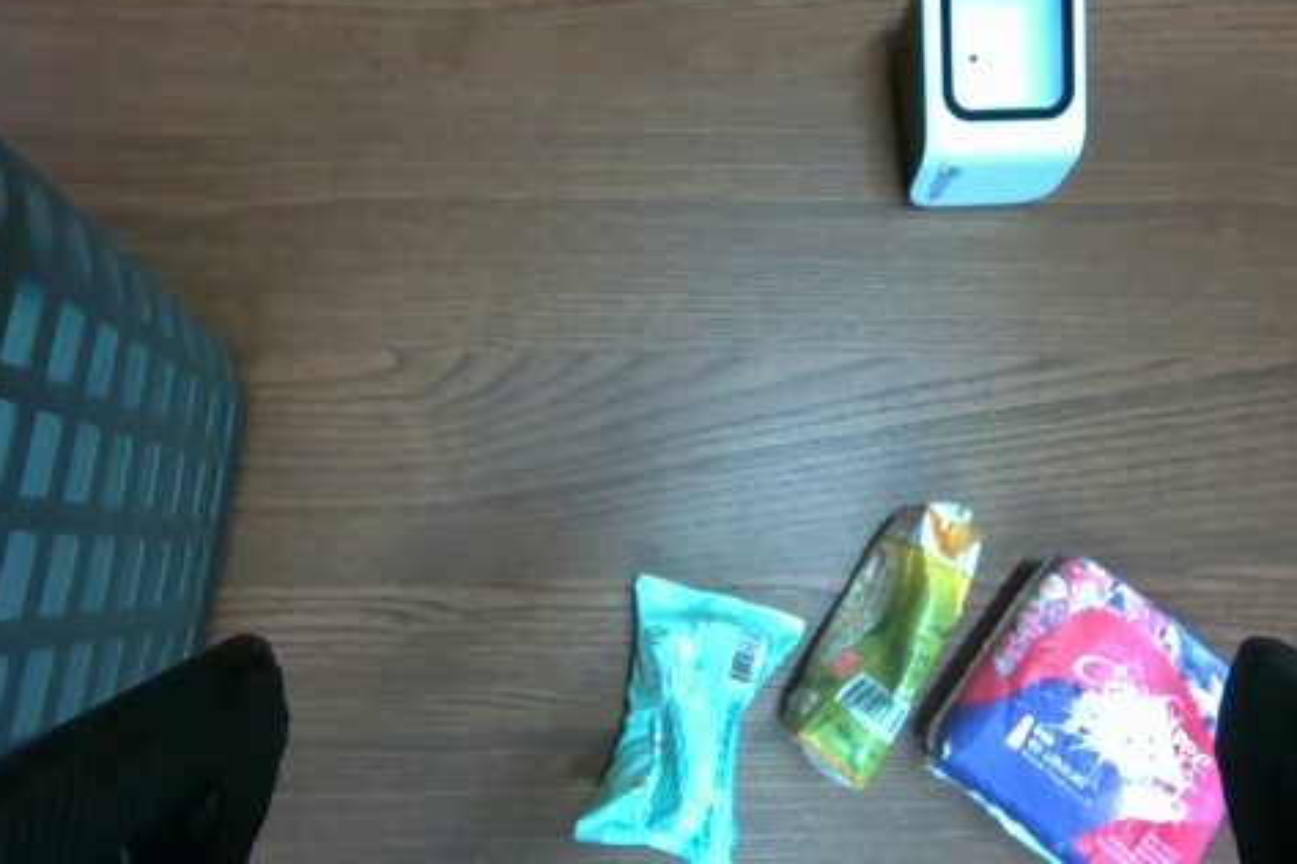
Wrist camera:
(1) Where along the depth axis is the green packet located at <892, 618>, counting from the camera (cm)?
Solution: 42.3 centimetres
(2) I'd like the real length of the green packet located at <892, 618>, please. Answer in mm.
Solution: 136 millimetres
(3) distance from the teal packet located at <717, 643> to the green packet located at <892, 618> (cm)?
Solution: 8.5 centimetres
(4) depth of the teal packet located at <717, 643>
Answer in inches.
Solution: 17.0 inches
